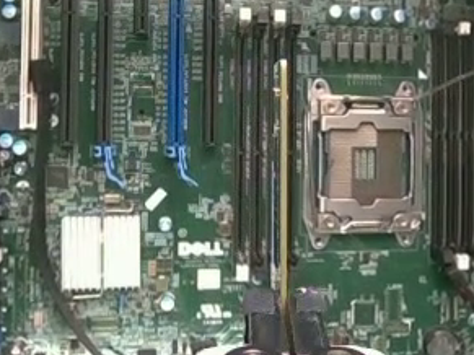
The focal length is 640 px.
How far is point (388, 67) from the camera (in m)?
0.40
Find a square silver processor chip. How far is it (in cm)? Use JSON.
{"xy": [365, 189], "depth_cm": 39.5}
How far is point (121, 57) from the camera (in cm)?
37.6
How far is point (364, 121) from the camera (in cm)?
39.4
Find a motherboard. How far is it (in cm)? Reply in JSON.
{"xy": [272, 105], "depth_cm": 38.8}
